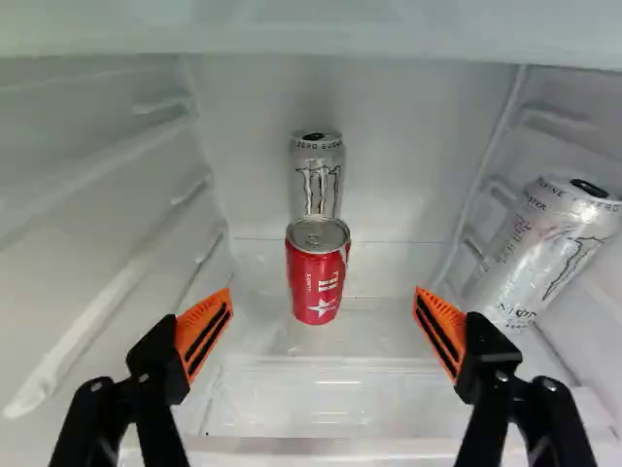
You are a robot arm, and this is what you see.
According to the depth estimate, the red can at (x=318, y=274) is nineteen centimetres from the camera.
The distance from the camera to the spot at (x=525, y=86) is twenty-five centimetres.
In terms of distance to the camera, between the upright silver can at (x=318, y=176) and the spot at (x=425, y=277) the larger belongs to the spot at (x=425, y=277).
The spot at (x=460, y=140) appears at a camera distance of twenty-nine centimetres.
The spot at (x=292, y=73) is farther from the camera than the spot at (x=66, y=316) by eleven centimetres.
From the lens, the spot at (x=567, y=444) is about eight centimetres away.
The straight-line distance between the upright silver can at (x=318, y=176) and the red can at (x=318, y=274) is eleven centimetres.
